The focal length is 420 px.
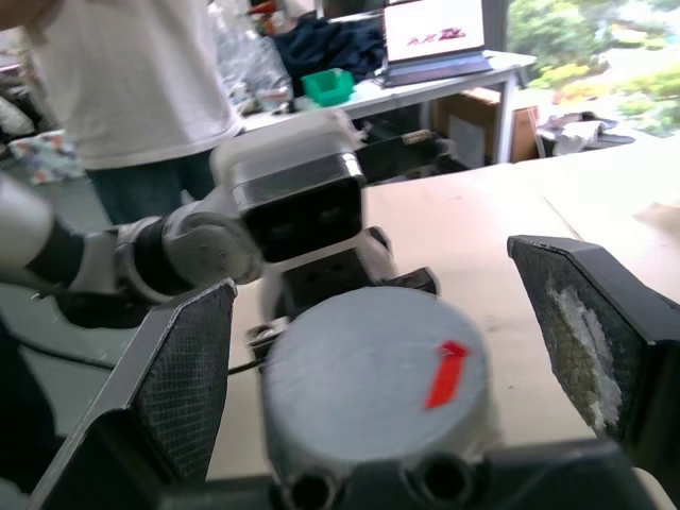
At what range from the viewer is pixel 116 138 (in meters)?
0.956

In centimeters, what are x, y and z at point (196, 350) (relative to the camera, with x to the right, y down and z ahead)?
(-2.7, 1.8, 7.9)

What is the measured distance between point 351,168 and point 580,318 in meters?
0.083

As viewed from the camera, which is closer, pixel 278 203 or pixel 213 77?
pixel 278 203

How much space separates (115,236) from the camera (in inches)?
11.73

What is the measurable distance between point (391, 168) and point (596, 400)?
0.449ft

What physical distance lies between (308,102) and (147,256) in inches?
45.44

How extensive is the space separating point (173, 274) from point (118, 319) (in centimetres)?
5.8

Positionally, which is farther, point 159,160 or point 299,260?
point 159,160

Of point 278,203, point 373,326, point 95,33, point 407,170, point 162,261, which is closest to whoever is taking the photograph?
point 373,326

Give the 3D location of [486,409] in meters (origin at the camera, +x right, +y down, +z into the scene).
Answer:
(0.031, 0.032, 0.085)

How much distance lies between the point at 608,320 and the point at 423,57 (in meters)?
1.353

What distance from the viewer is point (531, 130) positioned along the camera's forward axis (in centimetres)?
124.6

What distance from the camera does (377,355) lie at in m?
0.091

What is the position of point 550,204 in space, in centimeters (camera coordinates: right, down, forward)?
(26.3, -6.0, 50.9)

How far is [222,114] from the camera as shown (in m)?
1.055

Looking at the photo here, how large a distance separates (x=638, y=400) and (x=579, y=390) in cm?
1.5

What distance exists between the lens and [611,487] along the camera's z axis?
0.043 m

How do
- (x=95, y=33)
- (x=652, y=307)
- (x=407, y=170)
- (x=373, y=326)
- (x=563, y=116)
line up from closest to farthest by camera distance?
1. (x=652, y=307)
2. (x=373, y=326)
3. (x=407, y=170)
4. (x=95, y=33)
5. (x=563, y=116)

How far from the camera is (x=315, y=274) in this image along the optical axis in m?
0.167

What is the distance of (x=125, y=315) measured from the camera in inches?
11.58

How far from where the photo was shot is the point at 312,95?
1.287 meters

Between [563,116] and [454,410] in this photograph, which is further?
[563,116]
